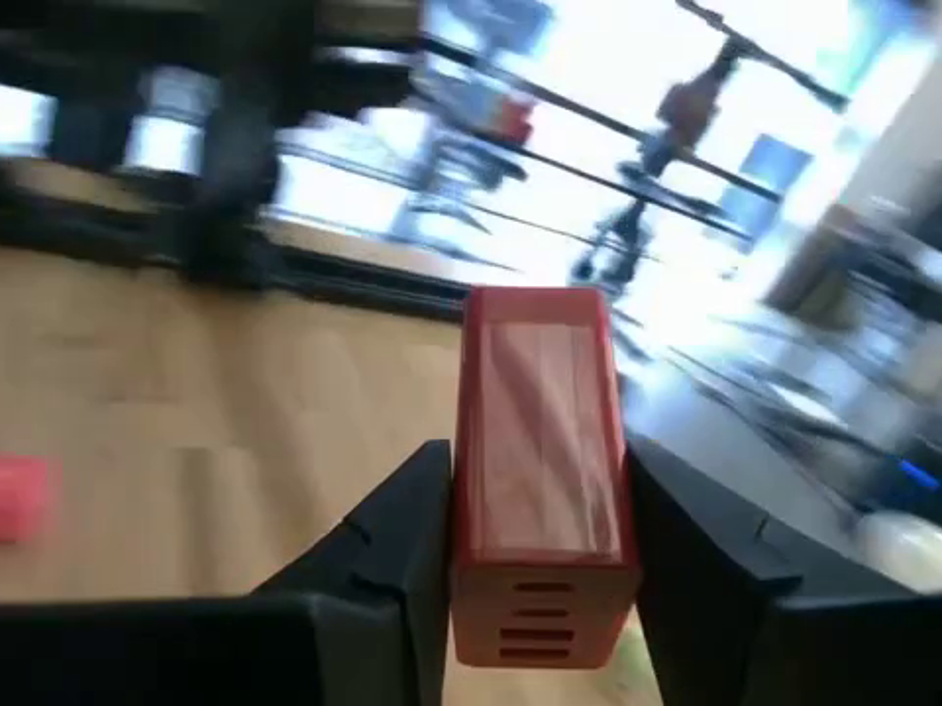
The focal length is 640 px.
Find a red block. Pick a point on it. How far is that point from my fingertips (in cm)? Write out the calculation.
Where the fingertips would meet: pixel (547, 458), depth ≈ 10.9 cm
Red block: pixel (546, 569), depth ≈ 8.8 cm
Forward = object depth − fingertip depth = 8.8 − 10.9 = -2.1 cm
Right of the fingertips ≈ -0.2 cm
Down from the fingertips ≈ 1.2 cm
Straight-line distance = √(forward² + right² + down²) = √((-2.1)² + (-0.2)² + 1.2²) = 2.4 cm
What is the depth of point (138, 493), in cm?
37.0
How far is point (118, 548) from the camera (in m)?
0.336
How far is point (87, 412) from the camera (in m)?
0.404
